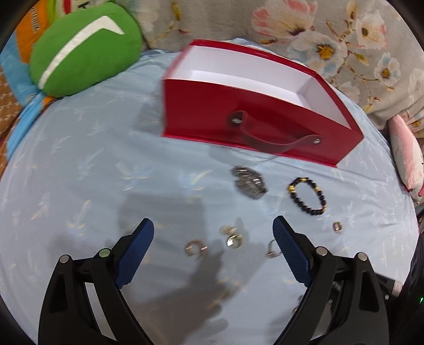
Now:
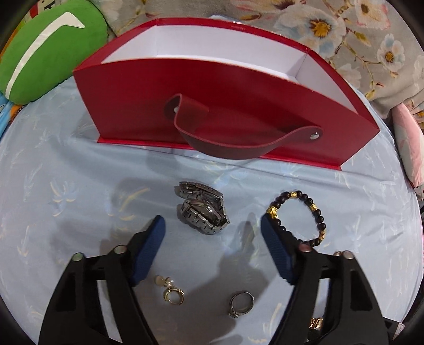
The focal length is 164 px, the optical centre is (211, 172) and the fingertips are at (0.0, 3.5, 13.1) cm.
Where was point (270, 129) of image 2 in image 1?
[287, 136]
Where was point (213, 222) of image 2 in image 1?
[258, 189]
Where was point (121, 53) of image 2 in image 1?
[179, 70]
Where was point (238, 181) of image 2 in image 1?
[268, 168]
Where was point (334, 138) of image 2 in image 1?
[331, 144]
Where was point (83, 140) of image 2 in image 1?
[147, 133]
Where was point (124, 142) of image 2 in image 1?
[186, 138]
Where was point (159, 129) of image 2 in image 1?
[217, 131]
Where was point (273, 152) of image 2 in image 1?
[288, 152]
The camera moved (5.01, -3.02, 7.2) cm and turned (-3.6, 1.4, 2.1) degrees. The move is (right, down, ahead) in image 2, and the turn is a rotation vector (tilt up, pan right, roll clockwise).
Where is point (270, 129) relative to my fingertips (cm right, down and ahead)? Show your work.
Same point in image 1: (287, 136)
Lens distortion: too large to triangulate
Estimated depth ≈ 13.7 cm
Right of the camera ≈ 5.3 cm
Down from the camera ≈ -3.8 cm
Offset = (right, down, depth) − fingertips = (5.3, -3.8, 13.7) − (0.0, 3.5, 13.1) = (5.3, -7.3, 0.6) cm
If I closed now, would that point be between the fingertips? no
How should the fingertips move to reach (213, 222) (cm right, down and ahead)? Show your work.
Same point in image 1: (258, 189)
Lens distortion: small
Corrected for the turn = (258, 189) rotated by (3.6, -1.4, -2.1) degrees = (254, 177)
Shift in y = 177 − 222 = -45 px
Pixels from centre = 177 − 172 = 5 px
Depth = (focal length × move down − pixels from centre × move ahead) / shift = (164 × (-3.02) − 5 × 7.2) / (-45) = (-495.28 − 36) / (-45) = -531.28 / (-45) = 11.8 cm
Right of the camera = (x − centre x) × depth / focal length = (213 − 211) × 11.8 / 164 = 0.1 cm
Down from the camera = (y − centre y) × depth / focal length = (222 − 172) × 11.8 / 164 = 3.6 cm
Offset = (right, down, depth) − fingertips = (0.1, 3.6, 11.8) − (0.0, 3.5, 13.1) = (0.1, 0.1, -1.3) cm
If I closed now, would that point be between the fingertips? yes
